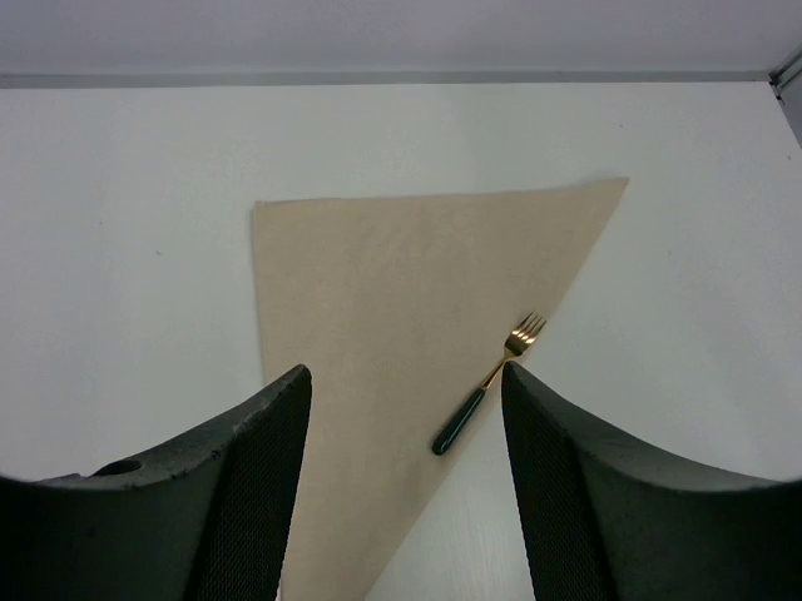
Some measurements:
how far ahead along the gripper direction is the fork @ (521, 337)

Roughly 0.246 m ahead of the tips.

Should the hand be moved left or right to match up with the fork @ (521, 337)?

I'm going with right.

